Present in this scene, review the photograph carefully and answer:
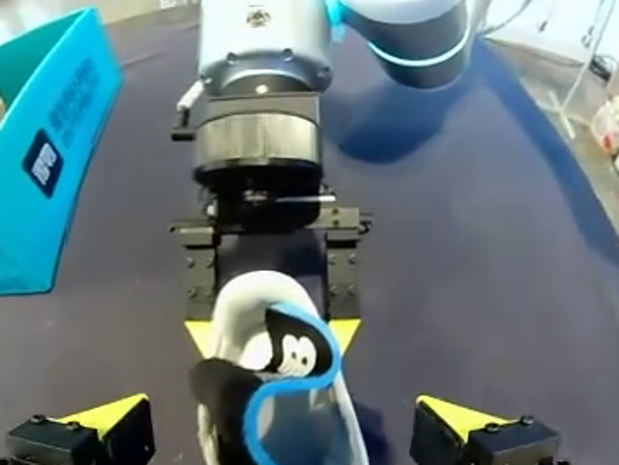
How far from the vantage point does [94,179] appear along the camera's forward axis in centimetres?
36.9

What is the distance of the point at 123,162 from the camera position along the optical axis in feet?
1.255

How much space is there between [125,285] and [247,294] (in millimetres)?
181

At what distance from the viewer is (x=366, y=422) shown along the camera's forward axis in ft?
0.792

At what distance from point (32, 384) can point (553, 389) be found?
468 mm

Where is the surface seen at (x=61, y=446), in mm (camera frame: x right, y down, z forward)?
(-52, 44, 54)

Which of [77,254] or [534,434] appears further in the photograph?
[77,254]

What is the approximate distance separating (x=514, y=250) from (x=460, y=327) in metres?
0.107

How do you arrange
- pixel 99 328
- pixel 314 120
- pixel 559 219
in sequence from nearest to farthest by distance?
pixel 314 120 < pixel 99 328 < pixel 559 219

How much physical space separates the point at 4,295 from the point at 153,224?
0.627 ft

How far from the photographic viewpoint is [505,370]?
0.856 ft

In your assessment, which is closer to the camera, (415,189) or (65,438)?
(65,438)

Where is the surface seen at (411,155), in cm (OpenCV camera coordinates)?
(11.3, -8.6, 39.0)

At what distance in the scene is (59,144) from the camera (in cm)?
31.7

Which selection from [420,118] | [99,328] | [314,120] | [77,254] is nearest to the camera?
[314,120]

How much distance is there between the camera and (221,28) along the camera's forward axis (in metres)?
0.213

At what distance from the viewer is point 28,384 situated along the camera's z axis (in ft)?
0.784

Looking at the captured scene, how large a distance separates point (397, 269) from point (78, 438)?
0.926ft

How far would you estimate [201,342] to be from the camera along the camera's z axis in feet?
0.744

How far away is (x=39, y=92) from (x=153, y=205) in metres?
0.176

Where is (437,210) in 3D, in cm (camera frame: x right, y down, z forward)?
(12.7, -2.3, 34.9)

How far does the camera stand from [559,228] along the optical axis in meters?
0.343

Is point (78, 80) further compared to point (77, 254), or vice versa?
point (78, 80)
